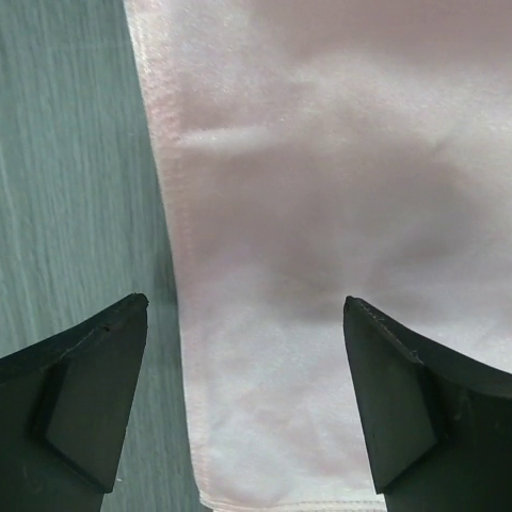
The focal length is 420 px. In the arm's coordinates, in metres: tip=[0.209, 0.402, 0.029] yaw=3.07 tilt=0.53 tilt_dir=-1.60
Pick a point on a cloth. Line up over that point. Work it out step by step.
Cloth: pixel (385, 152)
Where the gripper would land: (244, 291)
Error right in the picture ≈ 0.047 m
Error up in the picture ≈ 0.054 m
Picture right, in the arm's axes = (cos(yaw), sin(yaw)) = (cos(3.07), sin(3.07)) = (-0.997, 0.072)
Picture up, in the arm's axes = (-sin(yaw), cos(yaw)) = (-0.072, -0.997)
Move = error right × picture right + error up × picture up = 0.047 × (-0.997, 0.072) + 0.054 × (-0.072, -0.997) = (-0.051, -0.050) m
Goal = tip + move = (0.209, 0.402) + (-0.051, -0.050) = (0.158, 0.352) m
Length of the move = √((-0.051)² + (-0.050)²) = 0.071 m
Already lined up (within 0.02 m)? 0.071 ≥ 0.02, so no
